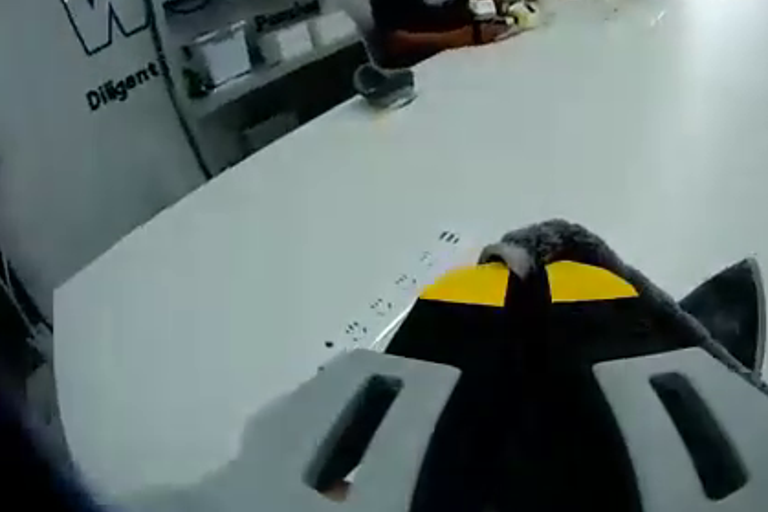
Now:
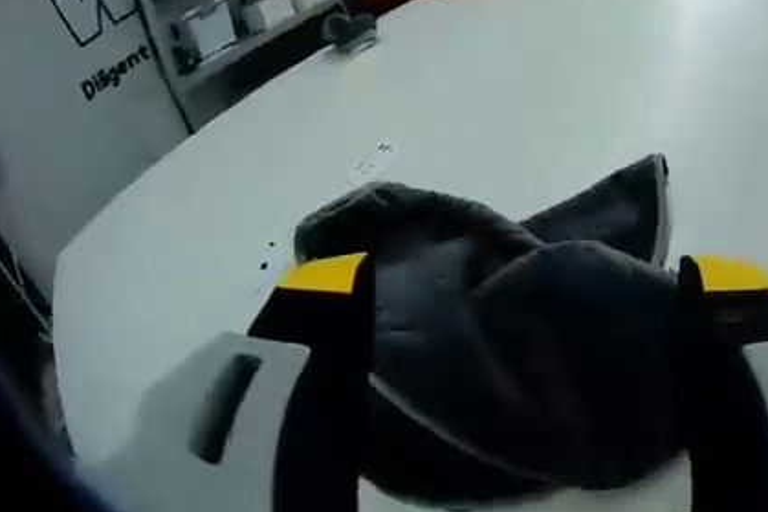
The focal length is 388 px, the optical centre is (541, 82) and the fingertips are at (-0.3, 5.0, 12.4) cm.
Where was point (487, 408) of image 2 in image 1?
out of view
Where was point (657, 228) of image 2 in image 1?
[756, 343]
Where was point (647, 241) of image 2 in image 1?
[749, 354]
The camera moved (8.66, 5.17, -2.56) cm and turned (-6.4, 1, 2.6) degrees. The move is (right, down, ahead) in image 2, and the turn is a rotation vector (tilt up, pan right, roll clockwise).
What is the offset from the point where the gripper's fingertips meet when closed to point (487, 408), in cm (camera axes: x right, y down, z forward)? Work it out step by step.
In image 1: out of view, so can't triangulate
Depth by eye ≈ 12.2 cm
Right of the camera ≈ -2.4 cm
Down from the camera ≈ 14.0 cm
Offset = (right, down, depth) - fingertips = (-2.4, 14.0, 12.2) - (-0.3, 5.0, 12.4) = (-2.1, 9.0, -0.2) cm
Between the fingers? no
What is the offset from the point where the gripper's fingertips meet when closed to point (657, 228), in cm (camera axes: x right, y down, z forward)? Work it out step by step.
In image 1: (756, 343)
Lens distortion: too large to triangulate
Depth by eye ≈ 30.0 cm
Right of the camera ≈ 9.7 cm
Down from the camera ≈ 12.2 cm
Offset = (right, down, depth) - fingertips = (9.7, 12.2, 30.0) - (-0.3, 5.0, 12.4) = (10.0, 7.2, 17.6) cm
Between the fingers? no
